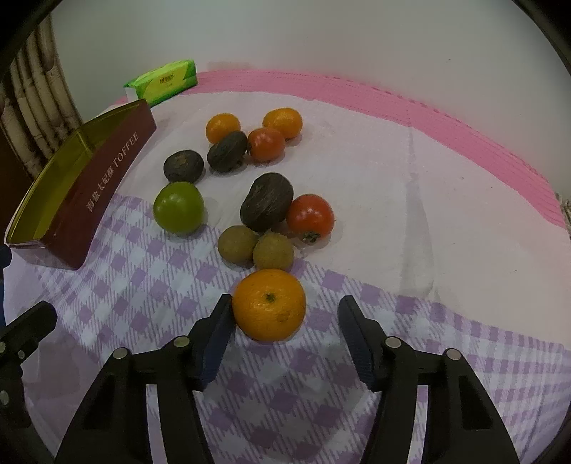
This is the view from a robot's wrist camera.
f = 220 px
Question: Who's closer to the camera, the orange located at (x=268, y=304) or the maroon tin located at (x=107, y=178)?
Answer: The orange

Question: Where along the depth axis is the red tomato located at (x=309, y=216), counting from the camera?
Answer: About 12.7 centimetres

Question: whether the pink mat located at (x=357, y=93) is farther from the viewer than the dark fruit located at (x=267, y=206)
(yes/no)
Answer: Yes

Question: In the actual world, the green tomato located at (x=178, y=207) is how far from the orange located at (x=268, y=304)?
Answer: About 8.5 centimetres

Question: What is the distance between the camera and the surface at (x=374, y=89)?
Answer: About 31.5 centimetres

